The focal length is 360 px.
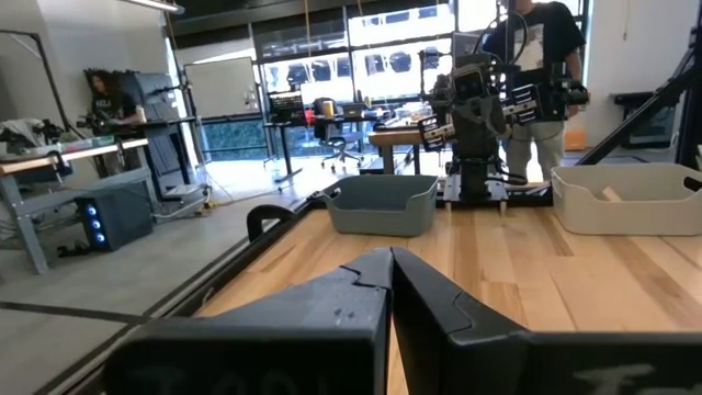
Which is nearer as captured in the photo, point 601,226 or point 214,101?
point 601,226

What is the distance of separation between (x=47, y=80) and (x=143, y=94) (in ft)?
2.713

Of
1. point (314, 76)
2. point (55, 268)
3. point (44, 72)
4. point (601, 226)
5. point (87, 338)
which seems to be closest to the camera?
point (601, 226)

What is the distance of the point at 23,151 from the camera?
2652mm

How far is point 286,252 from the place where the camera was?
0.606m

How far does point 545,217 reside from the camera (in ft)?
2.078

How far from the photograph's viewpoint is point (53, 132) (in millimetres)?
3108

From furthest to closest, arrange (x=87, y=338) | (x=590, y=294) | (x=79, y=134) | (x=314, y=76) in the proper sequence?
(x=314, y=76) > (x=79, y=134) > (x=87, y=338) > (x=590, y=294)

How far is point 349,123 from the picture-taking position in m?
4.694

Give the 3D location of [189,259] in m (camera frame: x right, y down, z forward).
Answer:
(-1.266, 0.447, 2.712)

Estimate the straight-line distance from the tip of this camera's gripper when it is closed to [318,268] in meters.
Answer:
0.444

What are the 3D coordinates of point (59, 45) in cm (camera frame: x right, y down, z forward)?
(-297.0, -156.8, 354.4)

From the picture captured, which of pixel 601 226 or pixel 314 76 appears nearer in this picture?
pixel 601 226

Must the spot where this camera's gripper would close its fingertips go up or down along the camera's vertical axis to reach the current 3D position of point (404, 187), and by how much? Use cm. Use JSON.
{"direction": "up", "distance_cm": 4.7}

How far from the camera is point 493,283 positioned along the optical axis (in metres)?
0.452

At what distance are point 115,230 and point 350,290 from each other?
3591mm

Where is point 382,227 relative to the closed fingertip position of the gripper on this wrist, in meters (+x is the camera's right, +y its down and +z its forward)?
(0.038, 0.027, 0.513)

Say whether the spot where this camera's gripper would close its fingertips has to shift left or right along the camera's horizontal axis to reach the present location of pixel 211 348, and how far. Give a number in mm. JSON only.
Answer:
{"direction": "left", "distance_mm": 24}

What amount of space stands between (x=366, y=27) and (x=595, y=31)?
2585 mm

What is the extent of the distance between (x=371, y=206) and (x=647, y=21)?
466.8 centimetres

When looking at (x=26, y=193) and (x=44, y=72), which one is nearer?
(x=26, y=193)

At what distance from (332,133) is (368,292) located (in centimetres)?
482.0

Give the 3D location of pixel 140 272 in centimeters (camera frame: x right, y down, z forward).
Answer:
(-154.8, 51.8, 255.7)

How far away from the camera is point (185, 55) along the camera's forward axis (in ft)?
16.137

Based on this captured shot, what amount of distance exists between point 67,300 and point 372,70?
12.416 feet

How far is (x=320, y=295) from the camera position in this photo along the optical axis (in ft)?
0.211

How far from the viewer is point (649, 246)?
500 mm
